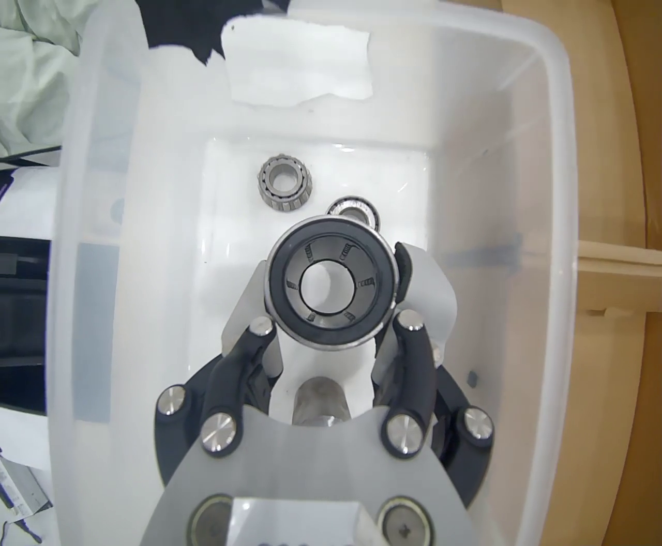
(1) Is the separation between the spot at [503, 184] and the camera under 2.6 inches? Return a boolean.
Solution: false
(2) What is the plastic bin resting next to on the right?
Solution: Brown cardboard
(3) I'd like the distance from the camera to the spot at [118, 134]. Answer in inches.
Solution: 4.0 inches
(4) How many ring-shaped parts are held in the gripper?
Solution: Just one
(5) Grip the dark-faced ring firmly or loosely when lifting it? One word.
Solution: Firmly
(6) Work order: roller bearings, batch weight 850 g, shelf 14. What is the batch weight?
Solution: The batch weight is 850 g.
